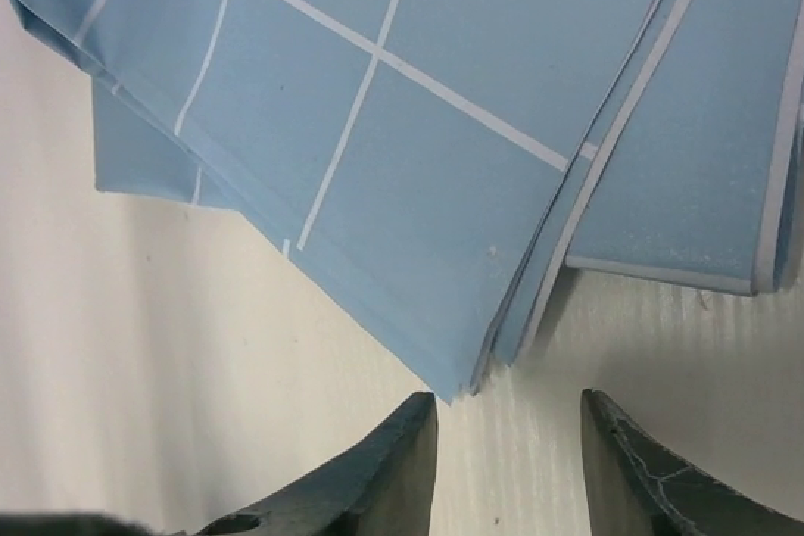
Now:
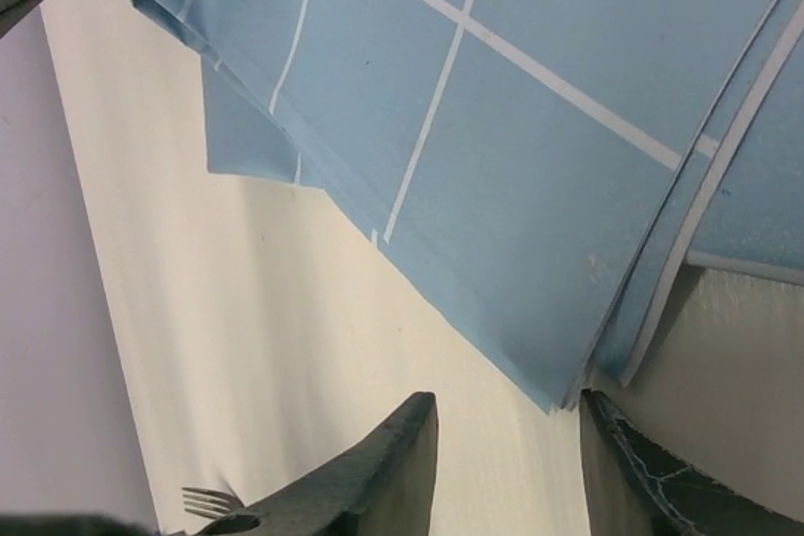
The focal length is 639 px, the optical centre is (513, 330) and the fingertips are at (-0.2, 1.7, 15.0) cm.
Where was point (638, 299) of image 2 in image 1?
[529, 288]
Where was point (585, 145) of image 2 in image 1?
[488, 154]
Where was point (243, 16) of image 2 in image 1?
[146, 43]
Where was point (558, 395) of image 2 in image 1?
[463, 384]
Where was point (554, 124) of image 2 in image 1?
[462, 138]
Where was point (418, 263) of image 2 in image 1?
[331, 268]
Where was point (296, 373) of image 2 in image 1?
[180, 397]
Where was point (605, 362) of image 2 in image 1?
[500, 350]
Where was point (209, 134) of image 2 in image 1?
[99, 153]
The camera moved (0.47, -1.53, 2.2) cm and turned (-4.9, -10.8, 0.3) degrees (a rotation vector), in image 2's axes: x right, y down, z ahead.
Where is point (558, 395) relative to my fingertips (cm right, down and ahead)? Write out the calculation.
In image 1: (463, 384)
Lens distortion: small
With the camera's turn undone = (463, 384) rotated by (4.9, 10.8, -0.3) degrees = (584, 329)
Parallax in y = 329 - 395 = -66 px
Pixels from centre = 329 - 330 = -1 px
Depth = (focal length * move down - pixels from centre * move ahead) / parallax = (639 * (-1.53) - (-1) * 2.2) / (-66) = (-977.67 - (-2.2)) / (-66) = -975.47 / (-66) = 14.8 cm
Right of the camera = (x - centre x) * depth / focal length = (558 - 513) * 14.8 / 639 = 1.0 cm
Down from the camera = (y - centre y) * depth / focal length = (395 - 330) * 14.8 / 639 = 1.5 cm
Offset = (right, down, depth) - fingertips = (1.0, 1.5, 14.8) - (-0.2, 1.7, 15.0) = (1.2, -0.2, -0.2) cm
Between the fingers? yes
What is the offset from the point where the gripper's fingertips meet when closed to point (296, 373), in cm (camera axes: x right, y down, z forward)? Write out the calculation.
In image 1: (180, 397)
Lens distortion: small
With the camera's turn undone = (180, 397) rotated by (4.9, 10.8, -0.3) degrees = (322, 340)
Parallax in y = 340 - 373 = -33 px
Pixels from centre = 340 - 330 = 10 px
Depth = (focal length * move down - pixels from centre * move ahead) / parallax = (639 * (-1.53) - 10 * 2.2) / (-33) = (-977.67 - 22) / (-33) = -999.67 / (-33) = 30.3 cm
Right of the camera = (x - centre x) * depth / focal length = (296 - 513) * 30.3 / 639 = -10.3 cm
Down from the camera = (y - centre y) * depth / focal length = (373 - 330) * 30.3 / 639 = 2.0 cm
Offset = (right, down, depth) - fingertips = (-10.3, 2.0, 30.3) - (-0.2, 1.7, 15.0) = (-10.1, 0.3, 15.3) cm
Between the fingers? no
